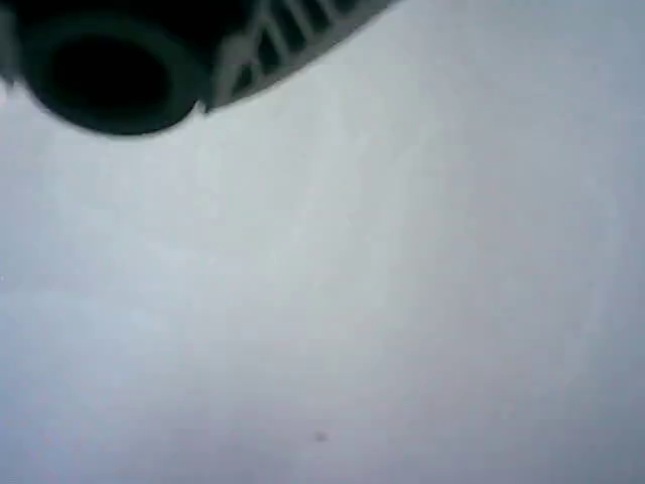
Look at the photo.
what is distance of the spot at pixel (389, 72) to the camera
20.6 centimetres

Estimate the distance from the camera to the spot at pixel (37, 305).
24.4 centimetres

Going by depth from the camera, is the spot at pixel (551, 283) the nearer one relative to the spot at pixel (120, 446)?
Yes

